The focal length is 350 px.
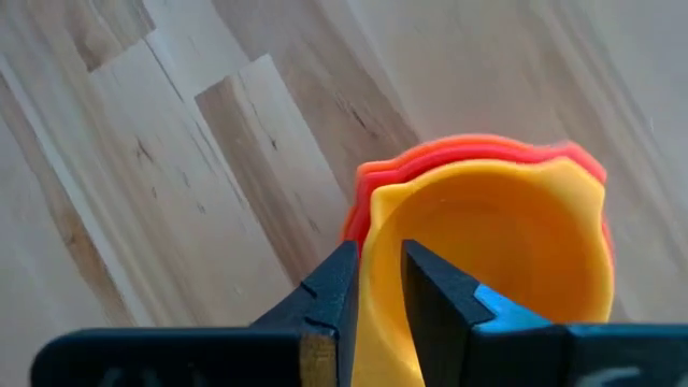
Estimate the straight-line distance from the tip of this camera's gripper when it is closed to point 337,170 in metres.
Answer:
0.069

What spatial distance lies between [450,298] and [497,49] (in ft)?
0.430

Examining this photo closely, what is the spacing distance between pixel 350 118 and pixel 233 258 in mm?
91

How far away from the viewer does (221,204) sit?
0.176 metres

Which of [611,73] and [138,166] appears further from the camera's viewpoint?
[138,166]

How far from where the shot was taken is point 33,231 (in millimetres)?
190

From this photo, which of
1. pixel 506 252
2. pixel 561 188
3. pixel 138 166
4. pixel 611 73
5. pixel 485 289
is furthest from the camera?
pixel 138 166

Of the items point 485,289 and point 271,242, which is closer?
point 485,289

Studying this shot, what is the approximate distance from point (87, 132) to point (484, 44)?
0.204 metres

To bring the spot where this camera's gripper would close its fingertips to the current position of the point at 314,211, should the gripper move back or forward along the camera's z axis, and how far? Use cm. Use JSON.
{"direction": "forward", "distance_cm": 6.2}

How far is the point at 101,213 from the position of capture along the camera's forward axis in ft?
0.605

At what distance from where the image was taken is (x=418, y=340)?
8.8 cm

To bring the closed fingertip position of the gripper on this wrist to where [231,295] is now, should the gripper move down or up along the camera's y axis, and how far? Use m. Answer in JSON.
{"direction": "down", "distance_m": 0.033}

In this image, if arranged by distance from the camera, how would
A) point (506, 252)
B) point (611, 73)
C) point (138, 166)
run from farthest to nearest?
point (138, 166) > point (611, 73) > point (506, 252)

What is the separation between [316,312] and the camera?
6.2cm

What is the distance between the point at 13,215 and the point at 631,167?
31.3cm

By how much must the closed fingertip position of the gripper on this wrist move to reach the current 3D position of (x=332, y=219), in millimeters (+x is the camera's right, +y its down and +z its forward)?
(-19, -7, 61)

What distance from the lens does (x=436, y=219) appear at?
0.398ft

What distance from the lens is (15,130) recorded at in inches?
7.37

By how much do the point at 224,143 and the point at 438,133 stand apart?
0.342 ft

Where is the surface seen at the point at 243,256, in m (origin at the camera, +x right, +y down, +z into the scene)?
(-0.054, 0.031, 0.177)

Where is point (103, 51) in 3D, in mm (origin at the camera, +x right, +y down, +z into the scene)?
(-128, -74, 178)

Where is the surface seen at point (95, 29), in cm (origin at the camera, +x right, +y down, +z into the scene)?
(-13.2, -8.5, 17.8)

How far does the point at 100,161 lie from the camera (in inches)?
7.19

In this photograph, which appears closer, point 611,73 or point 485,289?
point 485,289

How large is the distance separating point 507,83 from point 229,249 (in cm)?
15.5

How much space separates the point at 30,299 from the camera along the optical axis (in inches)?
7.59
